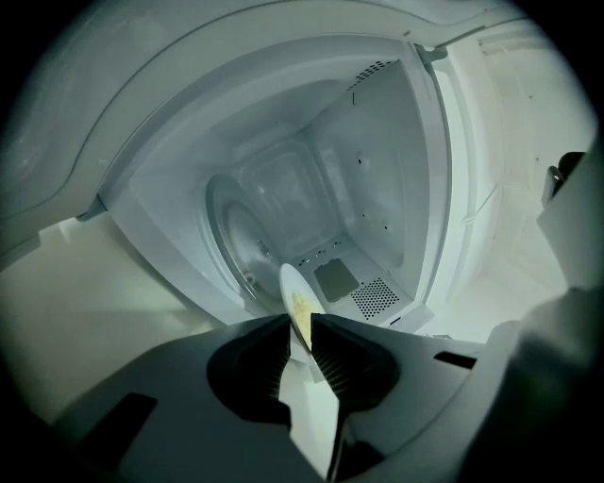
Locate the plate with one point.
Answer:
[294,288]

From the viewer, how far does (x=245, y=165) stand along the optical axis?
0.273 m

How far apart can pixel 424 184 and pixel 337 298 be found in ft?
0.773

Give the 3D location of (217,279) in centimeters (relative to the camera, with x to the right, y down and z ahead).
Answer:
(-7.1, 3.0, 10.8)

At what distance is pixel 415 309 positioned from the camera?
210 millimetres

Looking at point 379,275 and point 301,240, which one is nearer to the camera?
point 379,275

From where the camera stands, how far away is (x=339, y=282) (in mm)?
295

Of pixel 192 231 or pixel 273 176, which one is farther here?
pixel 273 176

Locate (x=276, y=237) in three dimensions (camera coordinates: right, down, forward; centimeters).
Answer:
(-6.8, -1.8, 36.6)

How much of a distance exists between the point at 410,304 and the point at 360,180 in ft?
0.723

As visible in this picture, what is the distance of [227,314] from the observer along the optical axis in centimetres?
11.7

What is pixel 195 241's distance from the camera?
101 mm

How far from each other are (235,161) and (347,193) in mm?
245

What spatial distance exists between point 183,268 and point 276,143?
290 millimetres

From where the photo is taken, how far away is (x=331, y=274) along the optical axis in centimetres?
32.2

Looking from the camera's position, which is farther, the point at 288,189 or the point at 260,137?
the point at 288,189

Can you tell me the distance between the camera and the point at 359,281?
275 millimetres

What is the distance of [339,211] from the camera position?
1.160 feet
